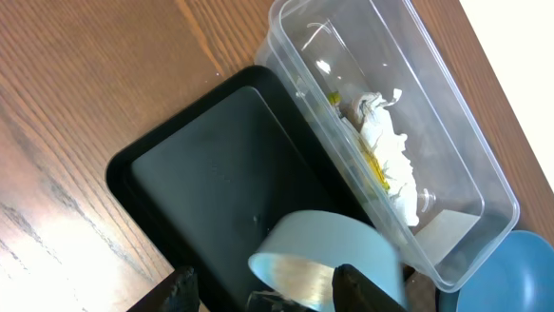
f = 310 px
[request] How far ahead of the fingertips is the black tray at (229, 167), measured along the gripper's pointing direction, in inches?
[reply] Counting only the direction the gripper points, the black tray at (229, 167) is ahead of the jaw tips by 9.0 inches.
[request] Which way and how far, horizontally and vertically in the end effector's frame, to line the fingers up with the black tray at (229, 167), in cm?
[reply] The alignment correction needed for the black tray at (229, 167) in gripper coordinates is 3.5 centimetres to the left and 7.0 centimetres down.
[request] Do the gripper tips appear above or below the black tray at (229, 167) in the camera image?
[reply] In the camera image, the gripper tips are below the black tray at (229, 167).
